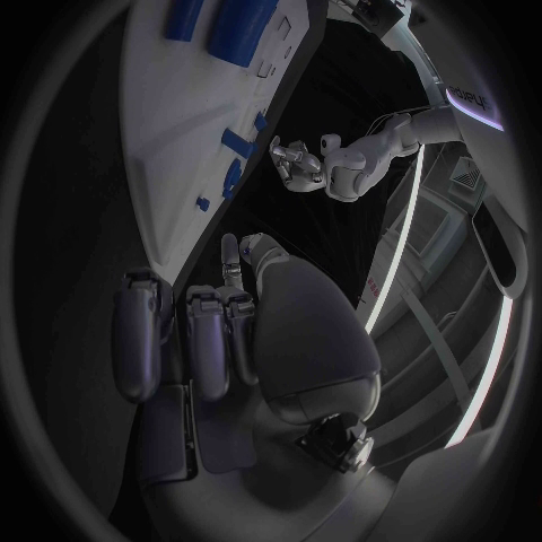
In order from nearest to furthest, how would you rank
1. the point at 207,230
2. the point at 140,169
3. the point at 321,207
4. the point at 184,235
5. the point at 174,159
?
the point at 140,169 → the point at 174,159 → the point at 184,235 → the point at 207,230 → the point at 321,207

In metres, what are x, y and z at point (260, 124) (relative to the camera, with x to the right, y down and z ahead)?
(-0.013, -0.230, 0.247)

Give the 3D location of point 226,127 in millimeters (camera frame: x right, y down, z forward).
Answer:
(-45, -129, 137)

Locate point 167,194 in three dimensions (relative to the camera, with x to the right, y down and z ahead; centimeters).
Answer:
(-7.6, -4.7, 9.7)

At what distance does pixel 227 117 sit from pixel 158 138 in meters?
0.087

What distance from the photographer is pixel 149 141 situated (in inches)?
2.49

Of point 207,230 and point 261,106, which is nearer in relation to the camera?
point 261,106

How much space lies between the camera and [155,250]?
0.116 m

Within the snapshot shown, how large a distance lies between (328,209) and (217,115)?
86.7 cm

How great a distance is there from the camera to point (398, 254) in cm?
116.9

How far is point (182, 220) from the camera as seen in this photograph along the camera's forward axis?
0.153 meters

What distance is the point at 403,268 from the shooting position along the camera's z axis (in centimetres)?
164.4

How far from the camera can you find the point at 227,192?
31.5 cm

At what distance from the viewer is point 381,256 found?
2000 mm

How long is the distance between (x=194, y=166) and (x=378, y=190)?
126.3 centimetres

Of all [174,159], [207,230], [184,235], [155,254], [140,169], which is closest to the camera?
[140,169]

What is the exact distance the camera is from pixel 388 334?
187.3cm

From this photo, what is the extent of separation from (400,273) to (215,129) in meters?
2.481

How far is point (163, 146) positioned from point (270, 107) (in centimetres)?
40.1

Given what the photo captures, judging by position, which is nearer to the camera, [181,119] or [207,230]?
[181,119]

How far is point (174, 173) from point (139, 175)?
0.032 m

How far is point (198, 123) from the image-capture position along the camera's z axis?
0.091 meters

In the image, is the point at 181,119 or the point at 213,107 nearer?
the point at 181,119
